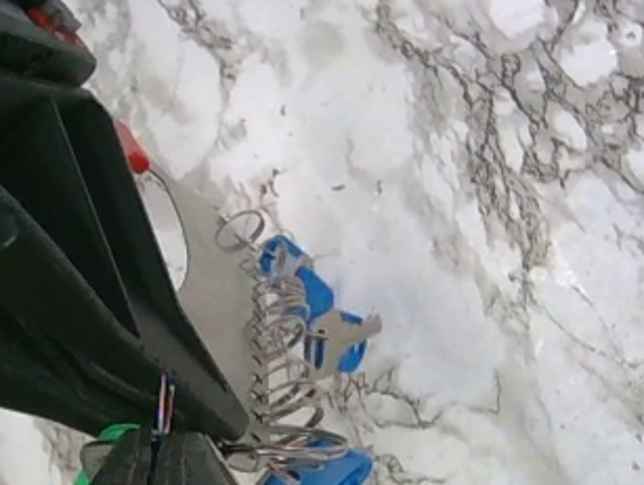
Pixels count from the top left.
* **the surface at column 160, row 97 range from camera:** 459 mm
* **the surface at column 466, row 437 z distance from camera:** 339 mm
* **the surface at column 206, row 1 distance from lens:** 470 mm
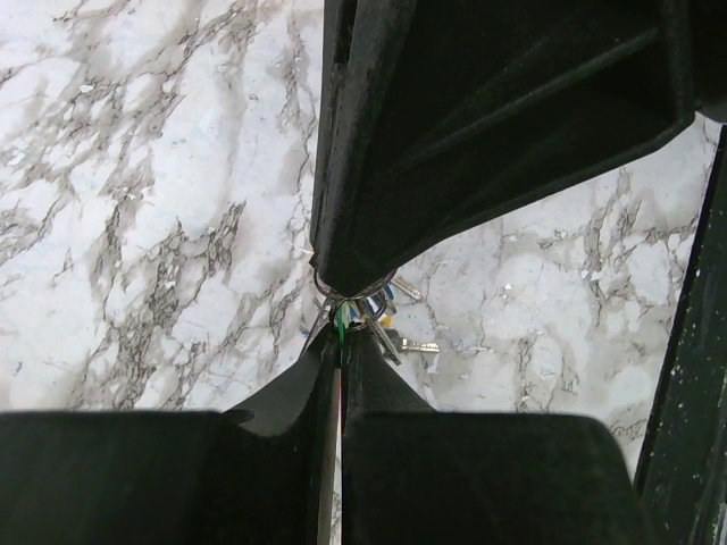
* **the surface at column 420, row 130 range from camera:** 82 mm
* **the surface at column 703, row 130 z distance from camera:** 421 mm
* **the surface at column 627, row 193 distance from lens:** 400 mm
